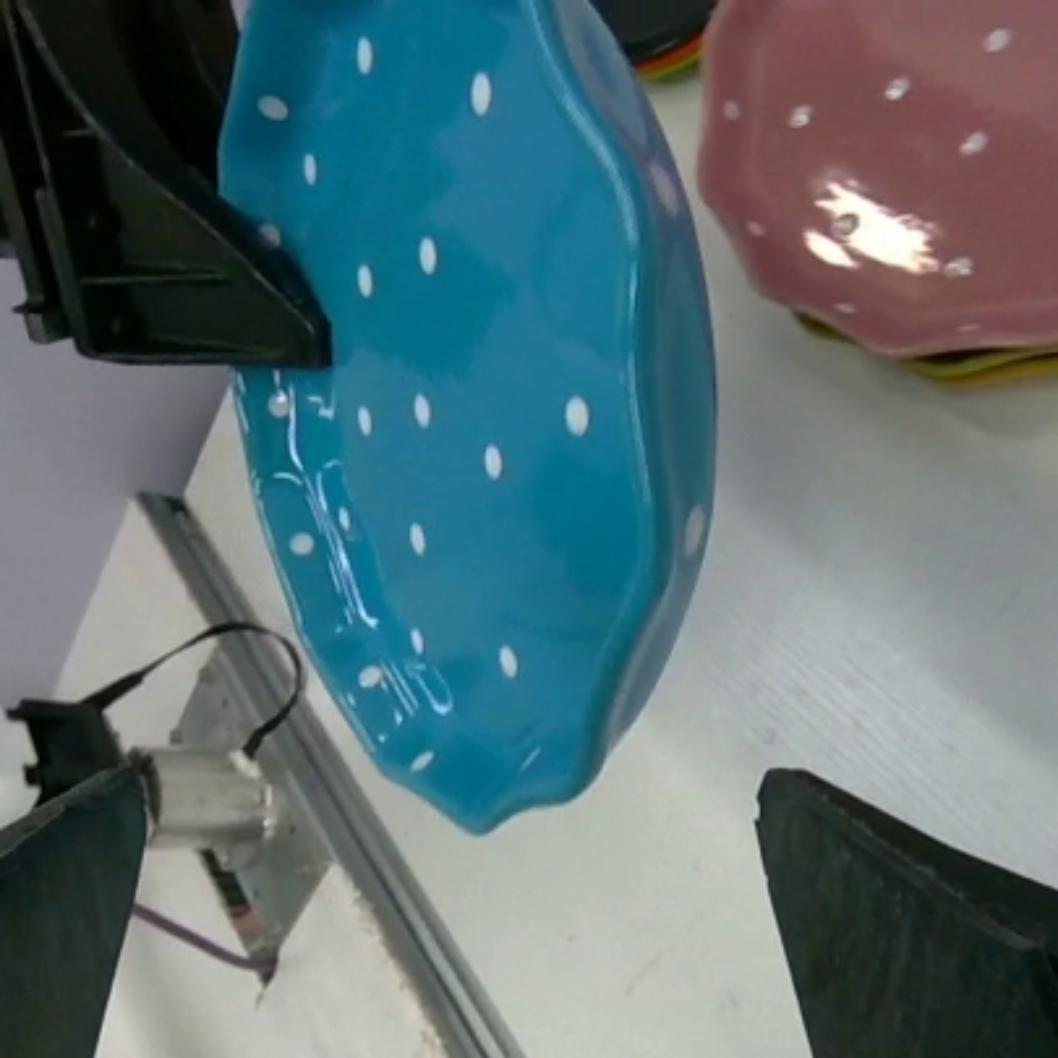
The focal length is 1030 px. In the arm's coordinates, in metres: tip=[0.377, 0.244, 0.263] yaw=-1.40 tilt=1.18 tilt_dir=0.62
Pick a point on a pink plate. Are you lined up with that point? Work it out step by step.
Pink plate: at (970, 158)
Where the gripper would land if it went straight down: (1053, 782)
Error right in the image ~ 0.008 m (as if seen from straight overhead; perspective puts the point's pixel left of the landing spot)
Error up in the image ~ 0.195 m
Image right, in the arm's axes = (cos(yaw), sin(yaw)) = (cos(-1.40), sin(-1.40)) = (0.170, -0.985)
Image up, in the arm's axes = (-sin(yaw), cos(yaw)) = (0.985, 0.170)
Move = error right * image right + error up * image up = 0.008 * (0.170, -0.985) + 0.195 * (0.985, 0.170) = (0.193, 0.025) m
Goal = tip + move = (0.377, 0.244) + (0.193, 0.025) = (0.570, 0.269) m
Length of the move = sqrt(0.193**2 + 0.025**2) = 0.195 m
Lined up (within 0.02 m)? 0.195 >= 0.02, so no
